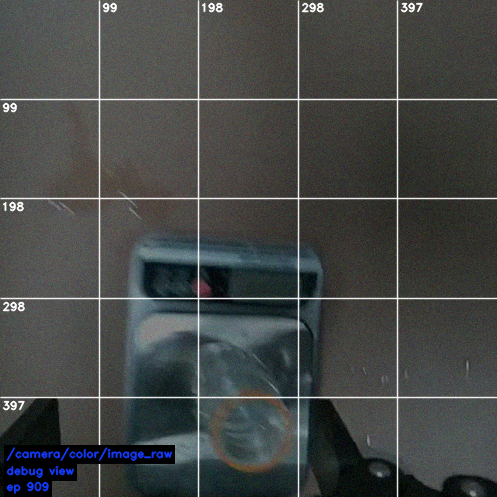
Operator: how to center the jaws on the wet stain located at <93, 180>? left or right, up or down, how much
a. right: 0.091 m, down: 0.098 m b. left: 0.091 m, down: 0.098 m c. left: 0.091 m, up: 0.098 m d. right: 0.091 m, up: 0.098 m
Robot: c
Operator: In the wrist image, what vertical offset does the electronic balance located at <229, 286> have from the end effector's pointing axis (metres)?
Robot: up: 0.013 m
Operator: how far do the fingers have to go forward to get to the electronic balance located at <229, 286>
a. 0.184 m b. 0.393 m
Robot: a
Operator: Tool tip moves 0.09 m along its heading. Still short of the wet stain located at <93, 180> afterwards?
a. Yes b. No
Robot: a
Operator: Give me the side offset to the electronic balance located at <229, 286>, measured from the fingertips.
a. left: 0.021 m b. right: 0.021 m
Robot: b
